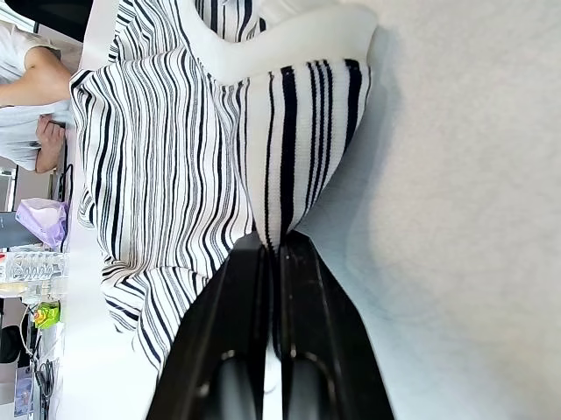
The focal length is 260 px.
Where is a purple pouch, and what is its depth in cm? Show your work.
Location: (41, 214)
Edge pixels: (38, 237), (45, 200)
Size in pixels = √((45 − 38)² + (237 − 200)²) = 38 px
Real size ≈ 9.0 cm
Depth = focal length × real size ÷ size in pixels = 260 × 9.0 ÷ 38 = 61.6 cm
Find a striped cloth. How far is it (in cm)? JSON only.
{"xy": [197, 161], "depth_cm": 15.5}
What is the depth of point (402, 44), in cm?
8.3
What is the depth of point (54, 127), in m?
0.901
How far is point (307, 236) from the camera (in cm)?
8.3
